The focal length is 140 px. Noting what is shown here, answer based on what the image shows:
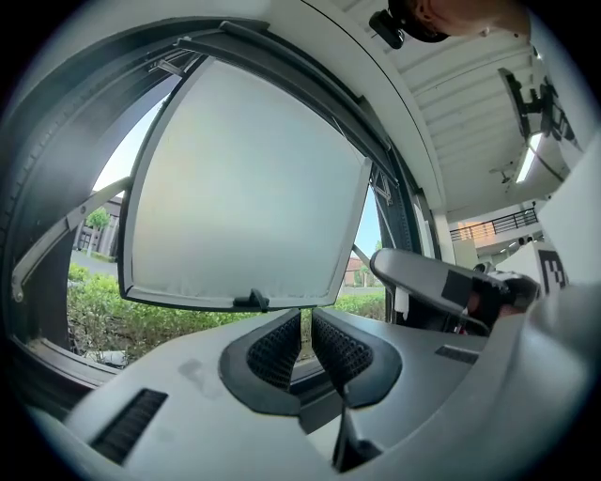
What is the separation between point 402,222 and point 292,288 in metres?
0.490

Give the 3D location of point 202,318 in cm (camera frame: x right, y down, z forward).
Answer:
(-70.1, 54.9, 78.8)

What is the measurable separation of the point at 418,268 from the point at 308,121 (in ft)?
1.965

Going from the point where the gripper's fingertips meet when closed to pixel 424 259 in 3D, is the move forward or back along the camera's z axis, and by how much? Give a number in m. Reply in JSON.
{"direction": "back", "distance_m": 0.027}

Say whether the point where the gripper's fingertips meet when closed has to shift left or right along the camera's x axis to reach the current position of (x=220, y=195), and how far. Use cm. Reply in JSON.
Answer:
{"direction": "left", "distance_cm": 23.7}

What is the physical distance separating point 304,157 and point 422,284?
0.518m

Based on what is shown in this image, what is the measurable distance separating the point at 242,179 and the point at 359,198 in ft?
1.677

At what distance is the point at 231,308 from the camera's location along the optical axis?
0.387 meters

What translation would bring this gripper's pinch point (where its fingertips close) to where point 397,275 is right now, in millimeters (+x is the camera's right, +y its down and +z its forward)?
(63, -26, -16)

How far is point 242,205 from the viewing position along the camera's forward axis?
0.390 meters

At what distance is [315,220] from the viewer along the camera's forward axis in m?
0.542

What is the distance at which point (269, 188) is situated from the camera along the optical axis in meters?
0.425

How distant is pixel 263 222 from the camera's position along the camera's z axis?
433 millimetres

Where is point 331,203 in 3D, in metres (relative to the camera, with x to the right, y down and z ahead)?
(0.114, -0.152, 0.572)

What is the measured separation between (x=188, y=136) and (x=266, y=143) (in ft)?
0.748

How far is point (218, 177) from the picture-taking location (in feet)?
1.105

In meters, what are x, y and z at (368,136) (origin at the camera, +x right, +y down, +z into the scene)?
(0.287, -0.457, 0.513)

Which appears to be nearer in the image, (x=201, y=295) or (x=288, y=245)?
(x=201, y=295)

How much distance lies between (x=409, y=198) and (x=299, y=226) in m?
0.458

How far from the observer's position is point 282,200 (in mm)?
455

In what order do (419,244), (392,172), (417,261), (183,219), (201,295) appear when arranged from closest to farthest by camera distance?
1. (417,261)
2. (183,219)
3. (201,295)
4. (419,244)
5. (392,172)

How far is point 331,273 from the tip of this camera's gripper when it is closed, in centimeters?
55.1

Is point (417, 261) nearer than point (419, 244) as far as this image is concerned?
Yes

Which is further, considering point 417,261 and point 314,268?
point 314,268

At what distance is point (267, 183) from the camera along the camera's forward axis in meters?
0.418

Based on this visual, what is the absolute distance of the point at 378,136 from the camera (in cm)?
51.5

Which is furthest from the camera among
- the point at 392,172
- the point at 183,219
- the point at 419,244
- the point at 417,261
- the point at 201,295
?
the point at 392,172
